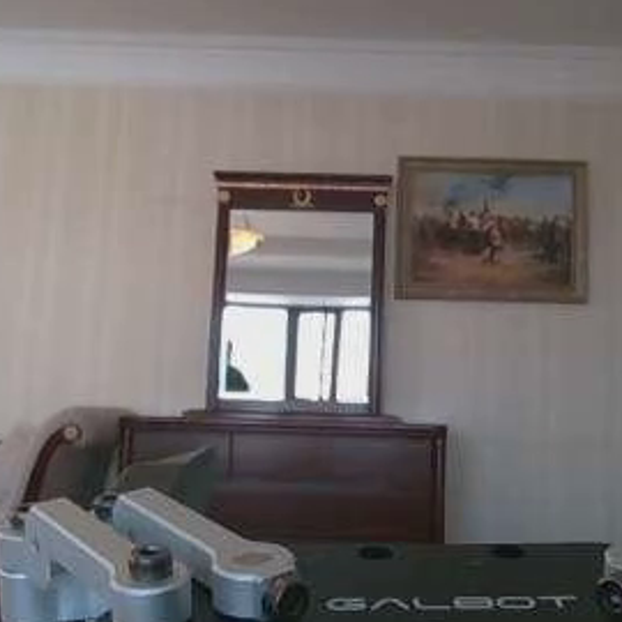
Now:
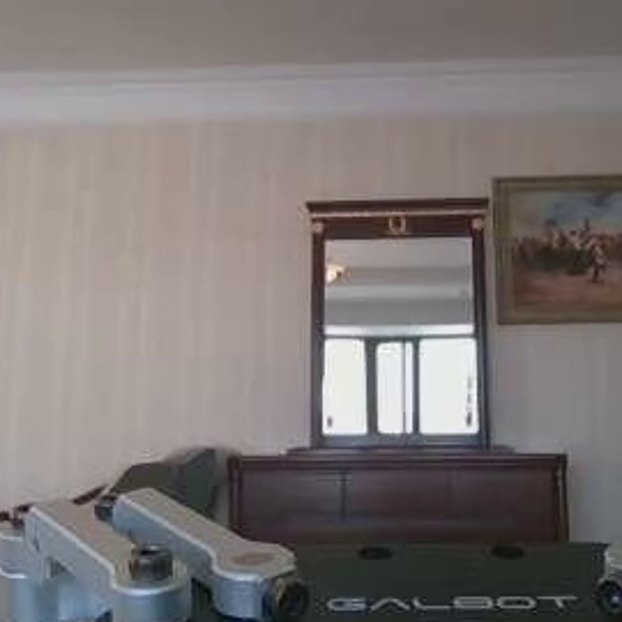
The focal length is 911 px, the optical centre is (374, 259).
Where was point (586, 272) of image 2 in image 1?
[482, 253]
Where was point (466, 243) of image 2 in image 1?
[368, 218]
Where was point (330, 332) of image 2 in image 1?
[229, 299]
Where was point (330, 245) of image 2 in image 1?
[235, 214]
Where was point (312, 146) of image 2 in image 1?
[222, 116]
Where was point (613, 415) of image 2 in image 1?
[500, 391]
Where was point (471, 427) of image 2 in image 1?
[359, 396]
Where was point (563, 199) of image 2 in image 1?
[464, 180]
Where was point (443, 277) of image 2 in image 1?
[342, 250]
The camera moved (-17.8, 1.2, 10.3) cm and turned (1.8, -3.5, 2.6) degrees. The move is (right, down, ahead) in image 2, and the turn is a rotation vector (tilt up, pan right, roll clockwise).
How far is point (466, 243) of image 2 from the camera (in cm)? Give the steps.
In image 1: (368, 218)
Lens distortion: small
Without the rotation = (368, 218) rotated by (-1.8, 3.5, -2.6) degrees = (422, 246)
Disparity in x = 422 - 466 = -44 px
Pixels from centre = 422 - 374 = 48 px
Depth = (focal length · move right - pixels from centre · move ahead) / disparity = (911 · (-17.8) - 48 · 10.3) / (-44) = (-16215.8 - 494.4) / (-44) = -16710.2 / (-44) = 379.8 cm
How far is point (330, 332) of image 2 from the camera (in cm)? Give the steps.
In image 1: (229, 299)
Lens distortion: small
Without the rotation = (229, 299) rotated by (-1.8, 3.5, -2.6) degrees = (288, 333)
Disparity in x = 288 - 330 = -42 px
Pixels from centre = 288 - 374 = -86 px
Depth = (focal length · move right - pixels from centre · move ahead) / disparity = (911 · (-17.8) - (-86) · 10.3) / (-42) = (-16215.8 - (-885.8)) / (-42) = -15330 / (-42) = 365.0 cm
